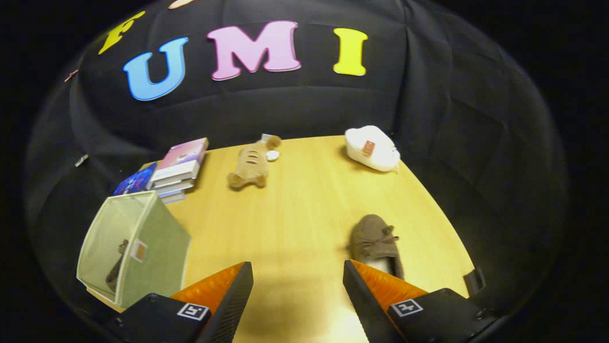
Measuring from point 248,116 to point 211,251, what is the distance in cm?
62.3

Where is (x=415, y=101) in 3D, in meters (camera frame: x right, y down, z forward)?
(0.568, -0.433, 0.785)

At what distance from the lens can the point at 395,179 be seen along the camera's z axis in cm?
54.4

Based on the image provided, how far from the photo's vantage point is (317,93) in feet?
2.46

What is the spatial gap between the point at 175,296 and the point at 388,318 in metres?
0.12

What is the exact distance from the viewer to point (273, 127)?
80.9cm

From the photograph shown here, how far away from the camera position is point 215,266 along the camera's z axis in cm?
30.8

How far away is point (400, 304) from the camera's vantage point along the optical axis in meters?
0.06

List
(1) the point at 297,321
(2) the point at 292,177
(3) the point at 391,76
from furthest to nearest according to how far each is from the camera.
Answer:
(3) the point at 391,76, (2) the point at 292,177, (1) the point at 297,321

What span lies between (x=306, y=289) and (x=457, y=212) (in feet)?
2.71

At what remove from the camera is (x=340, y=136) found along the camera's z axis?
822mm

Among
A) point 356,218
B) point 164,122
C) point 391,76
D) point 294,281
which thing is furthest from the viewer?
point 391,76

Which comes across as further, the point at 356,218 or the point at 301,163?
the point at 301,163

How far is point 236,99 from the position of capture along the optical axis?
26.90 inches

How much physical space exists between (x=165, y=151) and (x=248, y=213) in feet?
2.19

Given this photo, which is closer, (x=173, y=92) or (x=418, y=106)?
(x=173, y=92)

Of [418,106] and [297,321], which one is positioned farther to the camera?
[418,106]

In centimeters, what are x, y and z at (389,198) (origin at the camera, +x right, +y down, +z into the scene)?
(23.4, 7.8, 47.3)

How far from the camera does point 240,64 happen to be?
1.936ft

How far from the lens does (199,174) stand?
1.966 feet

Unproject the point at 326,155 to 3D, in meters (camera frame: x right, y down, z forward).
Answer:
(0.080, -0.069, 0.674)

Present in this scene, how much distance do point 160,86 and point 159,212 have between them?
660mm

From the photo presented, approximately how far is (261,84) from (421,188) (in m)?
0.72
